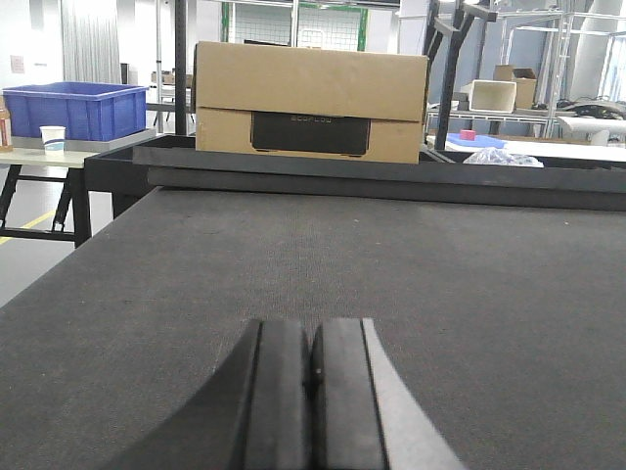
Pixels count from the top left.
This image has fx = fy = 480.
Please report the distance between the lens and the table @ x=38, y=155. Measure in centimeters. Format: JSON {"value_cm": 133.4}
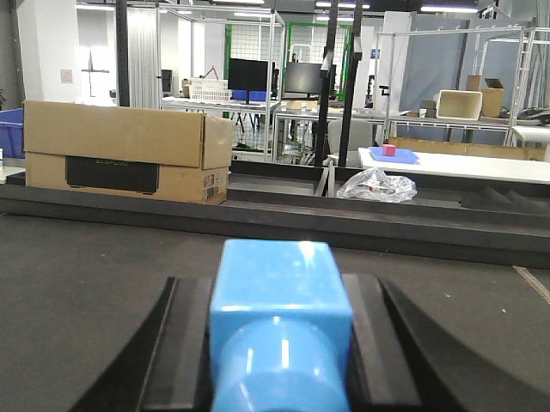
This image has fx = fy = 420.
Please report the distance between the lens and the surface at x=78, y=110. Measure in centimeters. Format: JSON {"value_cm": 100.4}
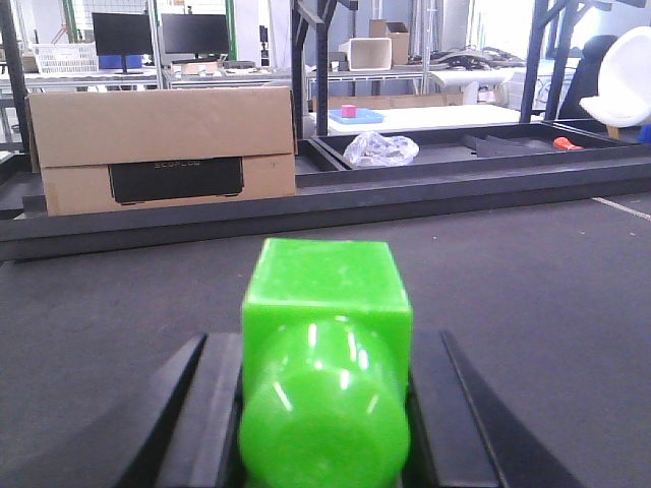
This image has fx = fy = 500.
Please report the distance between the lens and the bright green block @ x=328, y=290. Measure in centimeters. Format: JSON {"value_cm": 9.3}
